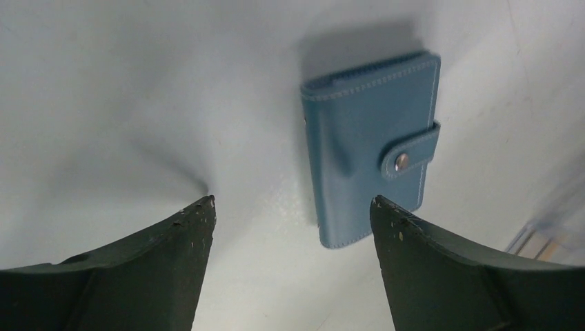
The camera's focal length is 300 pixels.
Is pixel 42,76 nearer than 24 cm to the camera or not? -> yes
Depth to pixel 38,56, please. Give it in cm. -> 9.7 cm
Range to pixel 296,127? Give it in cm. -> 15.2 cm
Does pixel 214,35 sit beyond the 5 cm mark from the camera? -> yes
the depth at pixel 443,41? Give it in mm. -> 161 mm
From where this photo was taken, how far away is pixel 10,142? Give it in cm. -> 10.6 cm
